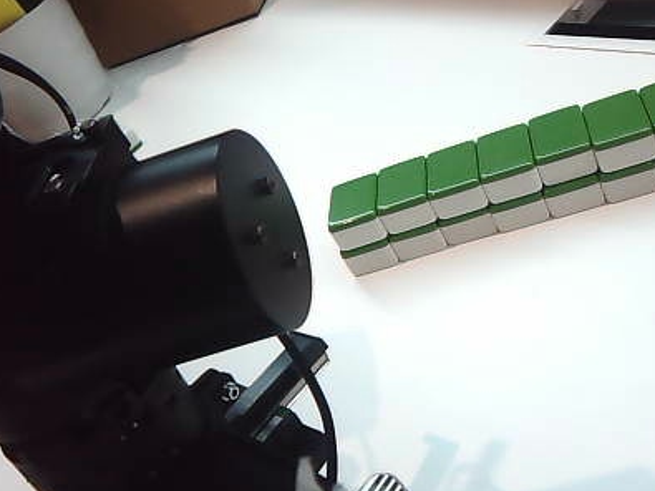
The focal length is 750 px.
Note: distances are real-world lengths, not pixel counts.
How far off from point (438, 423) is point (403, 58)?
0.391 meters

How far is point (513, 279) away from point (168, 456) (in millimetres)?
233

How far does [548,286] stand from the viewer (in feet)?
1.338

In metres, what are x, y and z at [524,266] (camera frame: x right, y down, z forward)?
(0.113, 0.012, 0.427)

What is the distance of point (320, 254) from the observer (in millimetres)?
522

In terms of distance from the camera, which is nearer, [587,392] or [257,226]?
[257,226]

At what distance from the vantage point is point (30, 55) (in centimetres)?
82.8

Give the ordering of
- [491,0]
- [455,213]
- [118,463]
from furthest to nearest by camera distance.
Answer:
[491,0], [455,213], [118,463]

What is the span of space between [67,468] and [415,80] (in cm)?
46.9

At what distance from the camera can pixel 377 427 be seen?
0.396 meters

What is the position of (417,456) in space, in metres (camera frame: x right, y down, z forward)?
(0.044, 0.103, 0.372)

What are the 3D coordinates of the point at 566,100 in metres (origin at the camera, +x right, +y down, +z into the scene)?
(0.170, -0.103, 0.520)

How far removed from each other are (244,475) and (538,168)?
0.246 meters

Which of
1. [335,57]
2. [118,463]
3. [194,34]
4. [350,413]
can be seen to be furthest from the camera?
[194,34]

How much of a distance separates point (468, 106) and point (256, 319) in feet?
1.312

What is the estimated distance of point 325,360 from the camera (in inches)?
13.42

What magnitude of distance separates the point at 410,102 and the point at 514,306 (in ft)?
0.842

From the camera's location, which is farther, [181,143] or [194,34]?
[194,34]

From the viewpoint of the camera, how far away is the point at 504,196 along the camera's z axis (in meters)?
0.435

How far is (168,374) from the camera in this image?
0.263 m

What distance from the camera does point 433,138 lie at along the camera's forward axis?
560 millimetres

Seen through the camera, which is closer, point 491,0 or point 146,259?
point 146,259

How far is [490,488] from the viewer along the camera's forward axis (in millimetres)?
343
